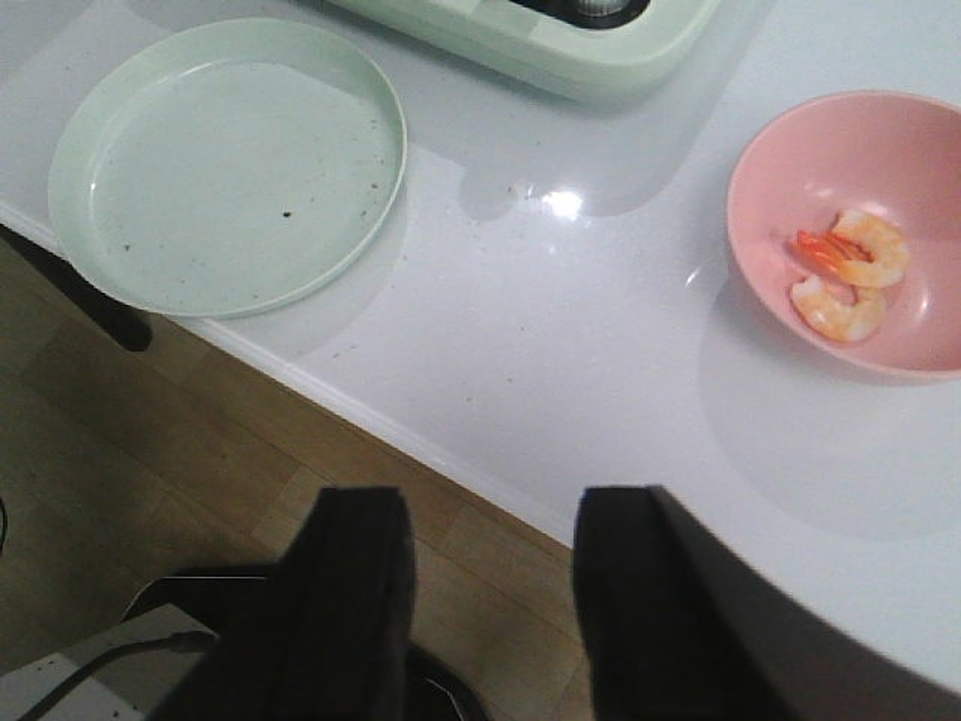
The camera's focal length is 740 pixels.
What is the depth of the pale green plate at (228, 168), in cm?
38.7
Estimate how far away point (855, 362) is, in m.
0.28
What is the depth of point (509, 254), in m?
0.37
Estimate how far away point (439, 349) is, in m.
0.36
